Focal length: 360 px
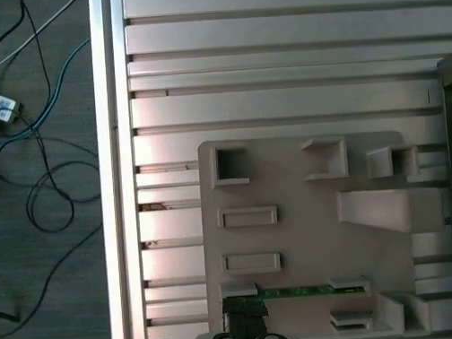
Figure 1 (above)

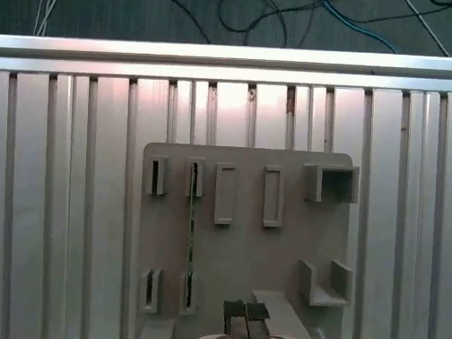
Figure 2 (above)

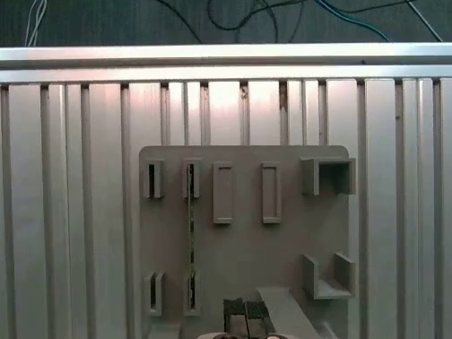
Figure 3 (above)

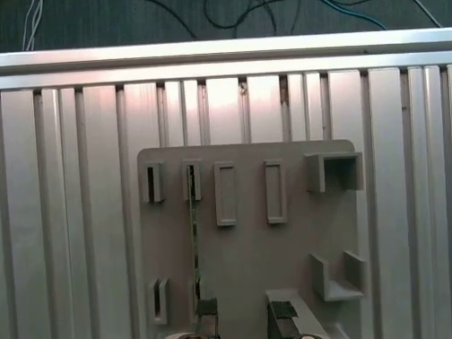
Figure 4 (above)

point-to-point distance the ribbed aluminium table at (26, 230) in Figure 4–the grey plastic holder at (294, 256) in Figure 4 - 260 mm
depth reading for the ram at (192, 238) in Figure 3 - 344 mm
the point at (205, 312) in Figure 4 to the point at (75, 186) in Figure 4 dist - 246 mm
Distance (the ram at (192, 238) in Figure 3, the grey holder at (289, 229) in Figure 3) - 96 mm
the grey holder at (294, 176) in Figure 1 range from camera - 368 mm
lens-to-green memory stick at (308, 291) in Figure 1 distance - 351 mm
